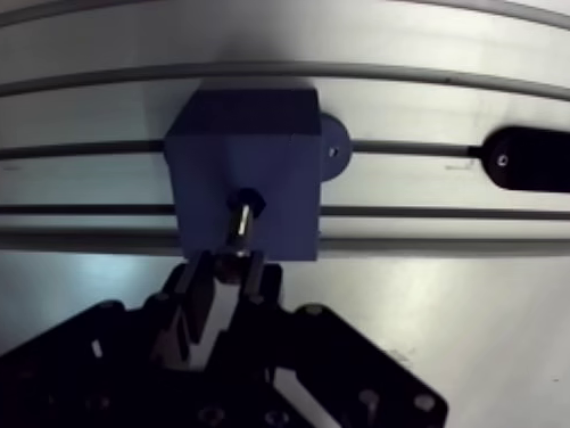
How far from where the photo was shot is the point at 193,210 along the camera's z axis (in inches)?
8.65

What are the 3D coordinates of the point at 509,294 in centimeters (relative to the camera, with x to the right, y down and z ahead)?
(19.0, 6.8, 33.2)

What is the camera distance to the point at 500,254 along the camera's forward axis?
30.9cm

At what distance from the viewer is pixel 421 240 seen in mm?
315

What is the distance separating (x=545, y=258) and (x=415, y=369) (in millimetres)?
163

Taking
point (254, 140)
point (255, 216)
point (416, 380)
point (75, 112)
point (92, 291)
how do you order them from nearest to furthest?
1. point (416, 380)
2. point (254, 140)
3. point (255, 216)
4. point (75, 112)
5. point (92, 291)

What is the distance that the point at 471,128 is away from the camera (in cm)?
26.2

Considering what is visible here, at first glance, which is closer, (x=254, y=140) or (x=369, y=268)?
(x=254, y=140)

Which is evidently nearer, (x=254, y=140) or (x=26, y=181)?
(x=254, y=140)

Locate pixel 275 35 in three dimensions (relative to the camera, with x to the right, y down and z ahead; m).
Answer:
(-0.006, -0.102, 0.236)

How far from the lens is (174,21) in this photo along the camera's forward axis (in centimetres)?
23.1

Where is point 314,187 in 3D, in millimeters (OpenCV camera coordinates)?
(14, -13, 211)

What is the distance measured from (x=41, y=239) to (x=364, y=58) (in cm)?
28.1

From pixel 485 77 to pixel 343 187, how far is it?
0.396ft

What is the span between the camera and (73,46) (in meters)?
0.237

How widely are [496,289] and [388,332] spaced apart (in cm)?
10.0

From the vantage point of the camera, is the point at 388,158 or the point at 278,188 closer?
the point at 278,188

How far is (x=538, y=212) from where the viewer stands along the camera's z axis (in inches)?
11.81

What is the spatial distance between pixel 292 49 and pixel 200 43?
5.4 cm

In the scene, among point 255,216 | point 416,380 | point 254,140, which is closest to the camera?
point 416,380

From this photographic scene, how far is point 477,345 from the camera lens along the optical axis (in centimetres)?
36.8

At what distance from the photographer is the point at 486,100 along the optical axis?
25.1 centimetres

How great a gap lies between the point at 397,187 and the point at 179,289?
0.621 ft
